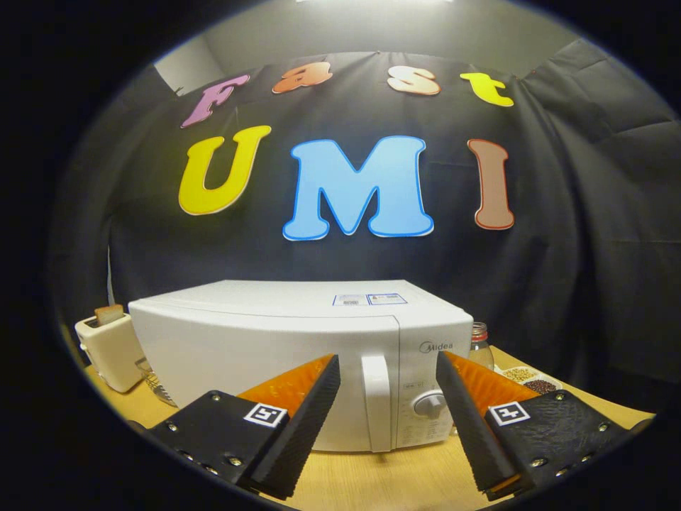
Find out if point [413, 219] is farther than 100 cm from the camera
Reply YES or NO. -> NO
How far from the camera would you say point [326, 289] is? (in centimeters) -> 36.0
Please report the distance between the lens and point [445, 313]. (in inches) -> 7.5
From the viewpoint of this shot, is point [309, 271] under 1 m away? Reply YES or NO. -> YES
